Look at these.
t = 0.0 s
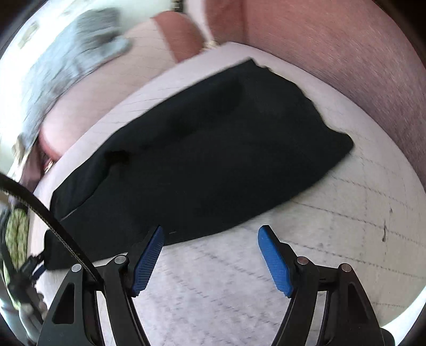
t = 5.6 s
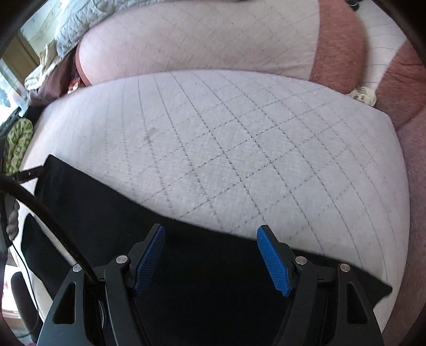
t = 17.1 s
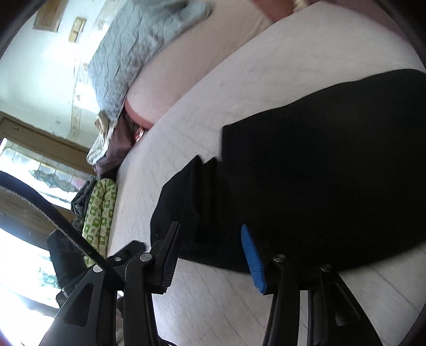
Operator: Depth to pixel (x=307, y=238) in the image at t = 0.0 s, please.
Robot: 10.6 cm
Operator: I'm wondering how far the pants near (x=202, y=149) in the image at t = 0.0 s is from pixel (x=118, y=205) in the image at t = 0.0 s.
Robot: 12.5 cm
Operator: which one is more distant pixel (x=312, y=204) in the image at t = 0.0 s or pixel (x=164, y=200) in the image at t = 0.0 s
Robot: Pixel (x=164, y=200) in the image at t = 0.0 s
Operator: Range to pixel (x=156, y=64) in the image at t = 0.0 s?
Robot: 38.4 cm
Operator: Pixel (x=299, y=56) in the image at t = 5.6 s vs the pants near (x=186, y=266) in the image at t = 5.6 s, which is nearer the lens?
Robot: The pants near (x=186, y=266) in the image at t = 5.6 s
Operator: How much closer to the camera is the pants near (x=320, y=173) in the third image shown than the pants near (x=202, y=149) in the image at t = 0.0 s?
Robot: 6.1 cm
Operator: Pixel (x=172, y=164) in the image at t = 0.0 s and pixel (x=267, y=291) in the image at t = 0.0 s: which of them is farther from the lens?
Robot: Pixel (x=172, y=164) in the image at t = 0.0 s
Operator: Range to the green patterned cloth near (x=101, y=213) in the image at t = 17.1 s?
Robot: 68.0 cm
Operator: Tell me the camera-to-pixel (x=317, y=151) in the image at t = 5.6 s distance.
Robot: 14.3 cm
